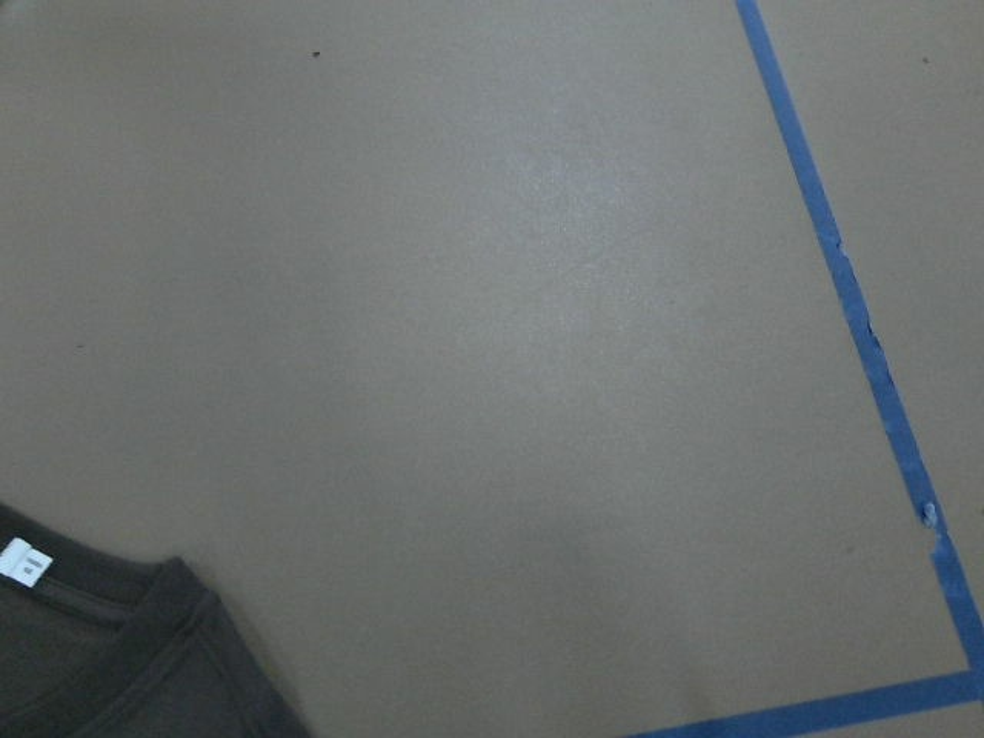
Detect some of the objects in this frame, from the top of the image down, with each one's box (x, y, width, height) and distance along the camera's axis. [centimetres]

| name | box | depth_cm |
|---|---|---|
| blue tape | [736, 0, 248, 698] | 25.9 |
| dark gray shirt | [0, 503, 311, 235] | 26.0 |
| blue tape | [632, 672, 346, 66] | 25.0 |

